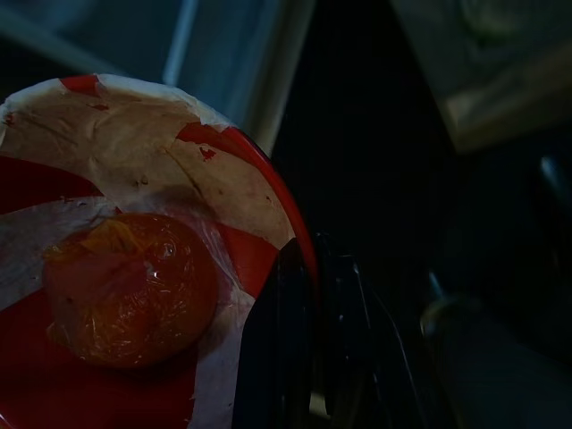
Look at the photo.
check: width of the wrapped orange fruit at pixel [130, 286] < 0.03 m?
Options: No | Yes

No

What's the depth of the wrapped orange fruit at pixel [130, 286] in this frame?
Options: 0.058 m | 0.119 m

0.119 m

